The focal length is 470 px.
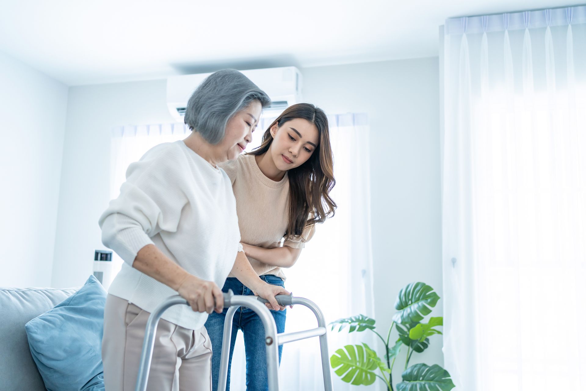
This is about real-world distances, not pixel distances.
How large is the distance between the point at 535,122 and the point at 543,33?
1.90 feet

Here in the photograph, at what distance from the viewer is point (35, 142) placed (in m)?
3.91

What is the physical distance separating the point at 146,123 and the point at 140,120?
73 mm

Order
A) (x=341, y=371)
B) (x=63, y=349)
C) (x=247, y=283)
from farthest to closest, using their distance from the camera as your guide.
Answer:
(x=341, y=371), (x=63, y=349), (x=247, y=283)

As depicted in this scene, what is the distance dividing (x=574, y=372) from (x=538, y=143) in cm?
134

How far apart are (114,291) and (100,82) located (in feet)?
11.8

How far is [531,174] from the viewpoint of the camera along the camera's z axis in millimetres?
2906

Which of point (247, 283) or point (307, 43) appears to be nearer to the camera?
point (247, 283)

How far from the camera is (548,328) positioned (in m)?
2.74

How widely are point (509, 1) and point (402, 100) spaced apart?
3.11ft

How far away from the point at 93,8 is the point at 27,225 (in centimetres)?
186

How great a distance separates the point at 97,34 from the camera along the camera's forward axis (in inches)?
131

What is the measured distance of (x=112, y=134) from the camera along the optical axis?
3.99 meters

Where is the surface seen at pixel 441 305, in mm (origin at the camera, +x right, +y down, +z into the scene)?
(1003, 745, 3207)

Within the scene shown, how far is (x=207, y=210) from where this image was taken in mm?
1097

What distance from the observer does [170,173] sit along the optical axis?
1.04 meters

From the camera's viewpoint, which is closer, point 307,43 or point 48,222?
point 307,43

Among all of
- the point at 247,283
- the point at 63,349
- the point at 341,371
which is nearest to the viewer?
the point at 247,283

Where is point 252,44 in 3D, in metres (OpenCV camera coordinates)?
(-0.29, -1.08, 3.38)

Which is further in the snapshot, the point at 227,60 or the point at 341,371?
the point at 227,60

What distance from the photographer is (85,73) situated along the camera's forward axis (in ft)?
13.1

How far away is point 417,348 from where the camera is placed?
3025 millimetres

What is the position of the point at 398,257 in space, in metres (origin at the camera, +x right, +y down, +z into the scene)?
(0.75, 0.44, 3.39)
